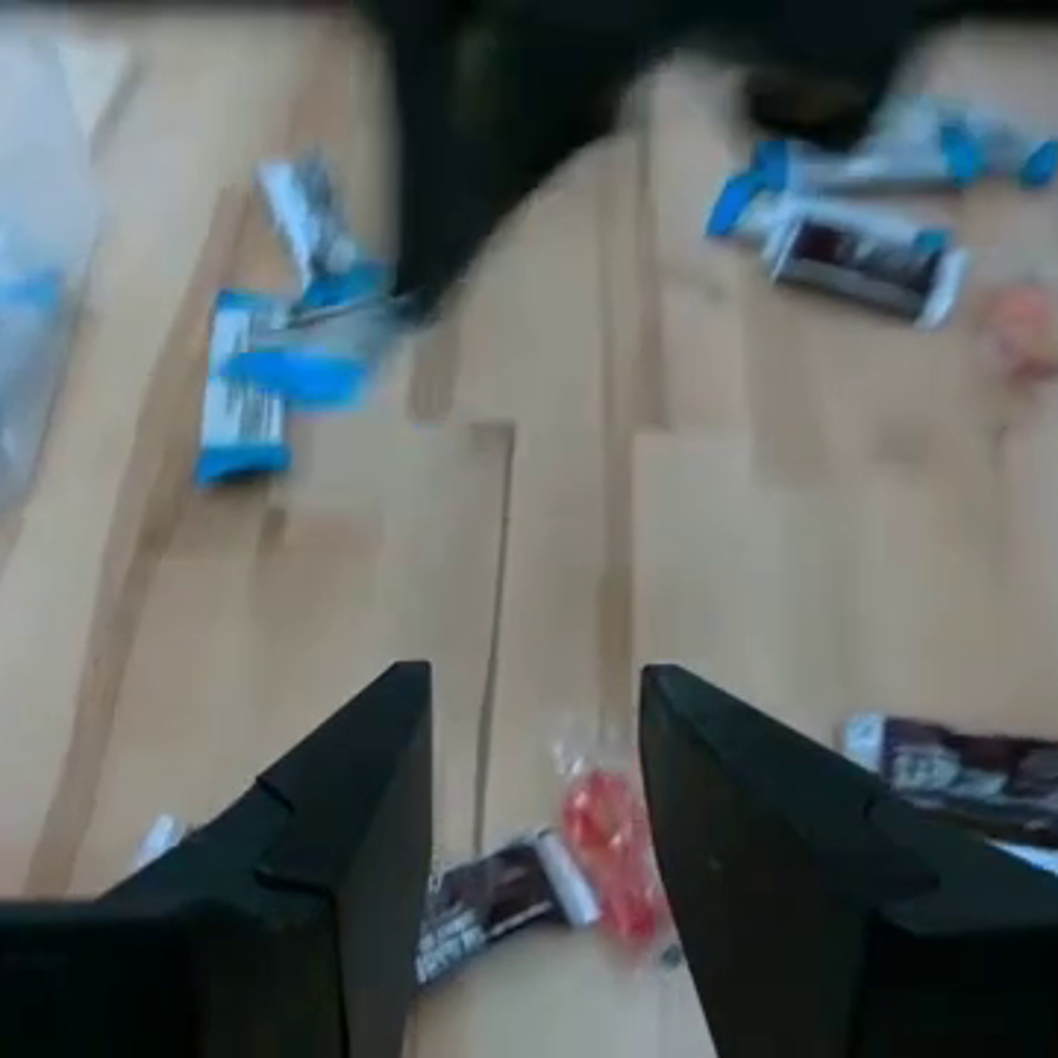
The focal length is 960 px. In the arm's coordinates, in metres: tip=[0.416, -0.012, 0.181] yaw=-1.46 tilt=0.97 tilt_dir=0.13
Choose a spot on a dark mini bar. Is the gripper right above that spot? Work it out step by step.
Dark mini bar: pixel (498, 880)
Spot straight below the gripper: (511, 994)
Offset right in the picture ~ -0.003 m
Offset up in the picture ~ 0.027 m
Picture right, in the arm's axes = (cos(yaw), sin(yaw)) = (cos(-1.46), sin(-1.46)) = (0.111, -0.994)
Picture up, in the arm's axes = (-sin(yaw), cos(yaw)) = (0.994, 0.111)
Move = offset right * picture right + offset up * picture up = -0.003 * (0.111, -0.994) + 0.027 * (0.994, 0.111) = (0.027, 0.006) m
Target = tip + move = (0.416, -0.012) + (0.027, 0.006) = (0.443, -0.006) m
Distance to move = sqrt(0.027**2 + 0.006**2) = 0.028 m
Lined up (within 0.02 m)? 0.028 >= 0.02, so no
